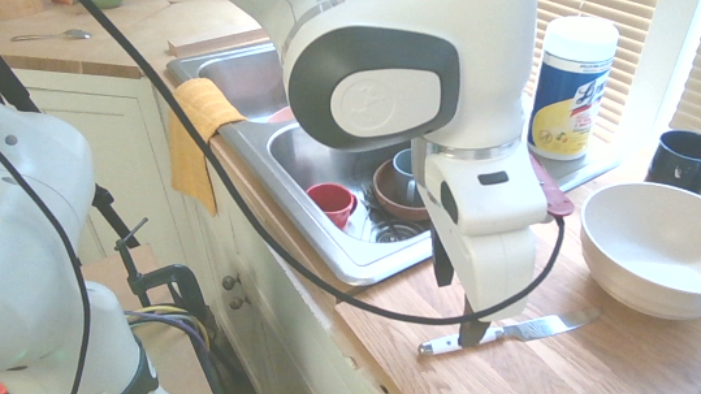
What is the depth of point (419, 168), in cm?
40.8
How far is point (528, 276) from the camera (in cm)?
37.1
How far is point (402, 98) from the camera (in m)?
0.319
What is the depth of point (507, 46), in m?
0.330
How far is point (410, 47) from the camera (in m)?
0.309
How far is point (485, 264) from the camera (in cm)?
36.2
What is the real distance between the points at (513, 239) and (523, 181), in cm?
4.2
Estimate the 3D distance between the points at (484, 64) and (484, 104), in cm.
3.0
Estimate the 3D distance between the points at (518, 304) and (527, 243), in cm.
5.1
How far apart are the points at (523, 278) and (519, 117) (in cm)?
11.7
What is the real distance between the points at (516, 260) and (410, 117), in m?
0.129
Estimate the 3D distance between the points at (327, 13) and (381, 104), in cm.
6.9
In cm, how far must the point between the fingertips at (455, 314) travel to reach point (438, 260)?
5.6
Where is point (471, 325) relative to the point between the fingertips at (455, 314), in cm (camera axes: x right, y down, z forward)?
0.2, -0.7, -7.1
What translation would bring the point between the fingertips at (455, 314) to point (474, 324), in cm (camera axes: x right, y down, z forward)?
0.4, -0.8, -7.2
